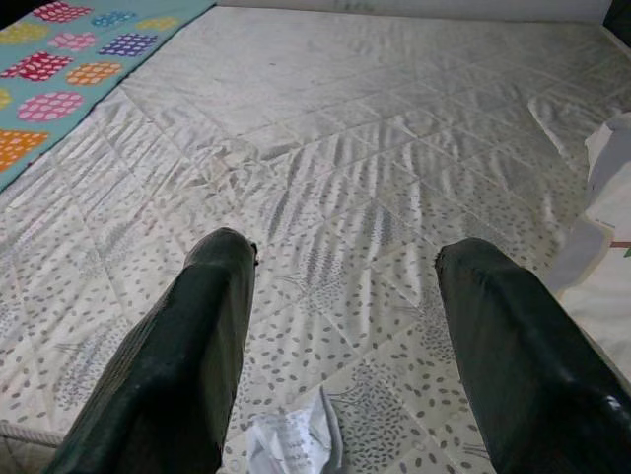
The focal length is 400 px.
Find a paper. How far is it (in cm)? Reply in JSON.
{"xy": [291, 445], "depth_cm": 37.5}
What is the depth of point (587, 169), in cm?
70.3
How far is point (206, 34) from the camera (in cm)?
115.1
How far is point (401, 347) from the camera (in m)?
0.449
